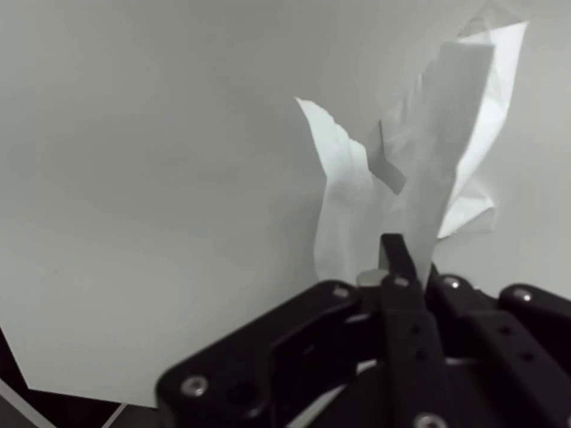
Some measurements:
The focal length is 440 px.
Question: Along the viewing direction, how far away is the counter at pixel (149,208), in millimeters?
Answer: 378 mm.

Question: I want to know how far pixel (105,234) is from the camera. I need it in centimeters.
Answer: 40.6 cm.

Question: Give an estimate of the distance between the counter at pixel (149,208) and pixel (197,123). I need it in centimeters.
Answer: 9.3 cm.

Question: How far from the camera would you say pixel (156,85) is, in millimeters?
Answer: 329 mm.

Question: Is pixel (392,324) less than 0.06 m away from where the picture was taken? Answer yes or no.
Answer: No.

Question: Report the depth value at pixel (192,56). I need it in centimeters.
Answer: 31.0 cm.

